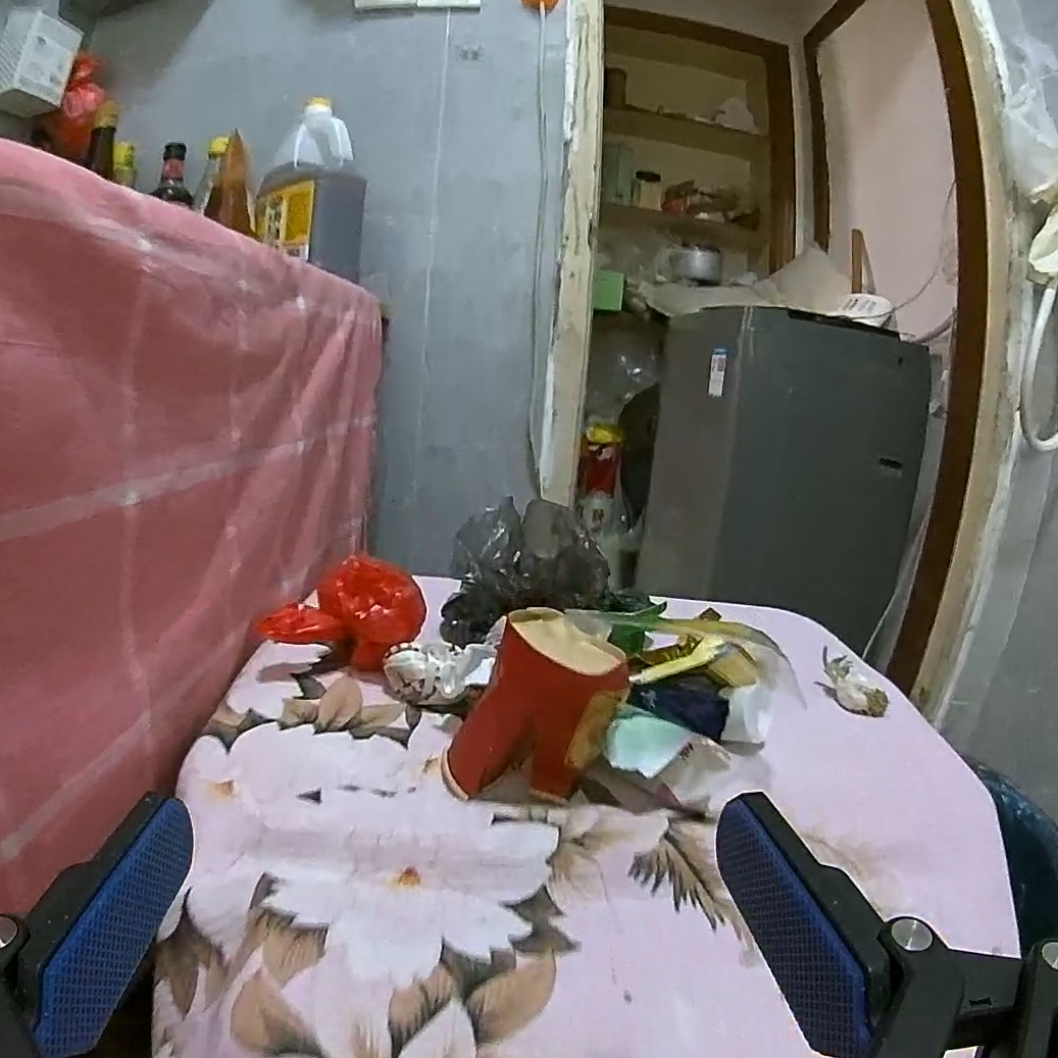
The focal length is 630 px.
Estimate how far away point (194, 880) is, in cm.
22.0
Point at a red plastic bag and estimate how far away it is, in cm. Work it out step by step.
Location: (373, 606)
Edges: (319, 583), (379, 668)
Size in pixels = sqrt((379 - 319)^2 + (668 - 583)^2) = 104 px
Physical size: about 5.9 cm
Distance = focal length * physical size / size in pixels = 630 * 5.9 / 104 = 35.7 cm
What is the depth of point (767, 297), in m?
1.538
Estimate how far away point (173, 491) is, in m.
0.270
